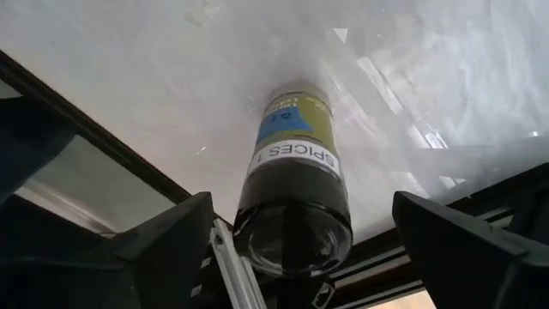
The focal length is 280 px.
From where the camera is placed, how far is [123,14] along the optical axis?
0.520 feet

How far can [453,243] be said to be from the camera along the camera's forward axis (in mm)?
74

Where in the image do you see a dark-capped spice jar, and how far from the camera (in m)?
[296, 184], 0.100 m

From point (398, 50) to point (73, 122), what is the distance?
0.225 m

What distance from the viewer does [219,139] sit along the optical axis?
204 mm

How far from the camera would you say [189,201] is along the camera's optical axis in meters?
0.093

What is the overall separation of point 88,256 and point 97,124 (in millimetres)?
182

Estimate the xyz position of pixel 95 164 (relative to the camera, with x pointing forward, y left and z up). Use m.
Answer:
(0.228, 0.150, -0.007)

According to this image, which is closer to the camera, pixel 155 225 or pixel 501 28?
pixel 155 225

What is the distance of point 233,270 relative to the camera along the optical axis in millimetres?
256

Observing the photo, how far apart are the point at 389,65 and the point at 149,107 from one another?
0.159m

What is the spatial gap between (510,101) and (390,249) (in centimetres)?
14.2

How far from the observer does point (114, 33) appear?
0.165 meters

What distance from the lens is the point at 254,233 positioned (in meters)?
0.101

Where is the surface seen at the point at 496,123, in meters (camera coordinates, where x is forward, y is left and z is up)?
(0.179, -0.143, 0.021)

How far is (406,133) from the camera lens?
0.618 feet

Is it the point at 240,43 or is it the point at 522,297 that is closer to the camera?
the point at 522,297

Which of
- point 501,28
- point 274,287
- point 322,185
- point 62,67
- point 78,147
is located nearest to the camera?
point 322,185
